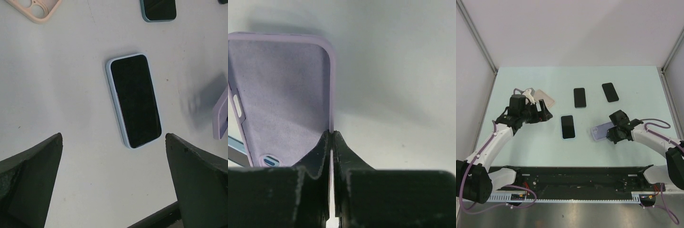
The distance between the lens and the point at (398, 108) is 14.3 centimeters.
Along the camera's viewing axis, the point at (245, 133) is 18.2 centimeters out.
Looking through the camera, the lilac case seen at (282, 90) is about 14.6 centimeters away.
Along the camera's viewing axis, the point at (430, 84) is 12.2 centimeters out.
Seen from the camera, the point at (395, 130) lies at a depth of 16.0 centimeters.
